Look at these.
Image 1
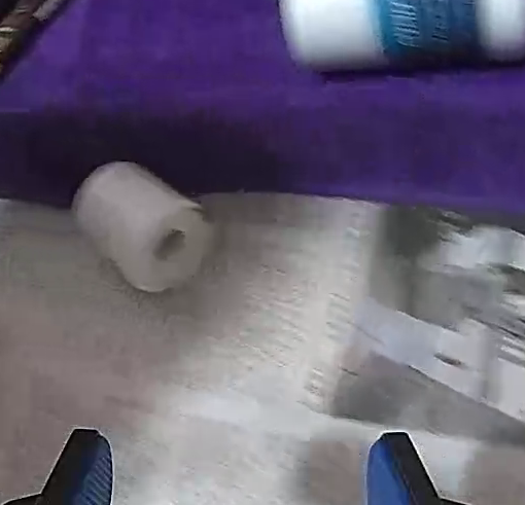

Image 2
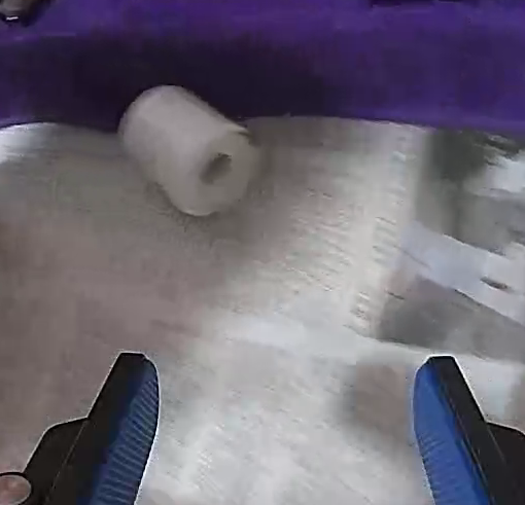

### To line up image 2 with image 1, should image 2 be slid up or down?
Down.

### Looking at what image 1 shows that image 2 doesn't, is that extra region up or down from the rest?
Up.

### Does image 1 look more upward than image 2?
Yes.

